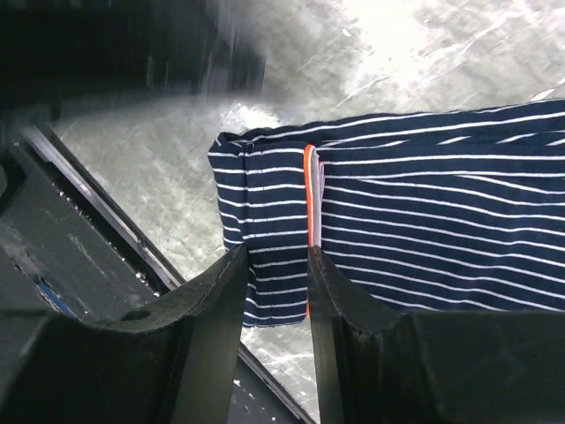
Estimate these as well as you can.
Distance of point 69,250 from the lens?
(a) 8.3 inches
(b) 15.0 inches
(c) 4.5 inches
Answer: a
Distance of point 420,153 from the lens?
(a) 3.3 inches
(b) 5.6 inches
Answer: b
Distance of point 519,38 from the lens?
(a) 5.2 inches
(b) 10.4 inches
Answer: a
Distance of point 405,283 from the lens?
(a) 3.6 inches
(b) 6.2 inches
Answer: b
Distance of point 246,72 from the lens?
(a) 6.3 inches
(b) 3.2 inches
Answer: a
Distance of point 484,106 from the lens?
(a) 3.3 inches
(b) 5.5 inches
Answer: b
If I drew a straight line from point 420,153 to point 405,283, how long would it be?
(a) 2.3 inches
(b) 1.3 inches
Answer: a
